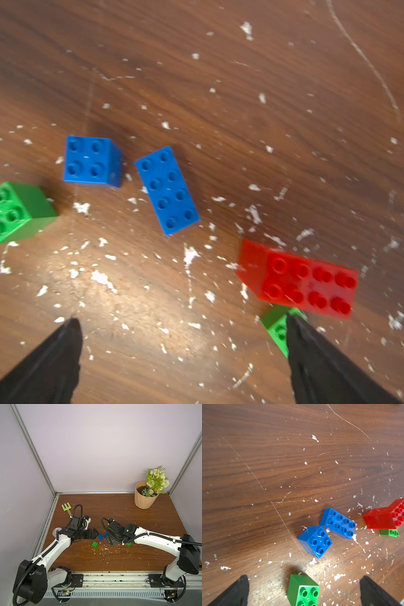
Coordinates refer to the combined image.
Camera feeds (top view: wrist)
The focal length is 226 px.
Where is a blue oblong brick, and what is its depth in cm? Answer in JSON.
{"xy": [166, 190], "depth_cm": 18.8}
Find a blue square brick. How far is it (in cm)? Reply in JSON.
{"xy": [92, 163], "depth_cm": 16.8}
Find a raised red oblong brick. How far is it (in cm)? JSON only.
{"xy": [305, 283], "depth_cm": 14.9}
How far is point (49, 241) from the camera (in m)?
0.204
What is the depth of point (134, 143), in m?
0.208
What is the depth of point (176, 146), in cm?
20.9
